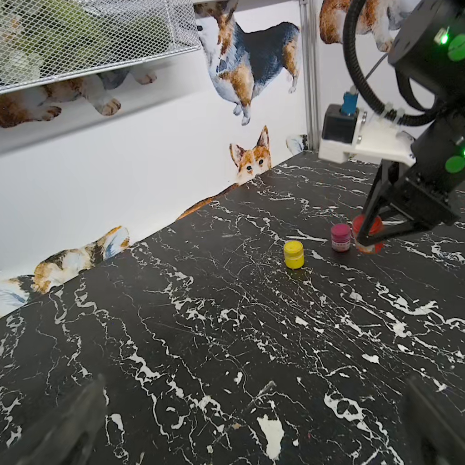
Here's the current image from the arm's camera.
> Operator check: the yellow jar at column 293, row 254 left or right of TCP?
Right.
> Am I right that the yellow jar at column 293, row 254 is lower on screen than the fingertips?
No.
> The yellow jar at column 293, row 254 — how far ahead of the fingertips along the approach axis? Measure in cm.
37 centimeters.
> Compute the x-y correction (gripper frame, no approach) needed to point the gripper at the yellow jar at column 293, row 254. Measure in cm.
6 centimeters to the right and 18 centimeters down.
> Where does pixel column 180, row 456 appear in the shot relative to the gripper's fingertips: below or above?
Below.
